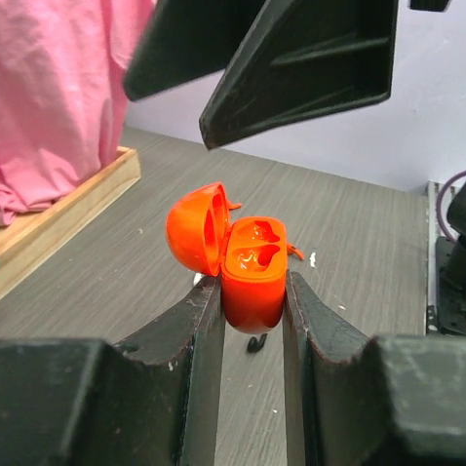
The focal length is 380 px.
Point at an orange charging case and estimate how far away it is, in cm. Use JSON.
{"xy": [247, 251], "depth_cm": 12.5}
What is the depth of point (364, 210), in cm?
64.5
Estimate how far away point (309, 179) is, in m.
0.722
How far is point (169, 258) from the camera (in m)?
0.500
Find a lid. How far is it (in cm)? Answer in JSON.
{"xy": [199, 219], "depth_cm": 11.2}
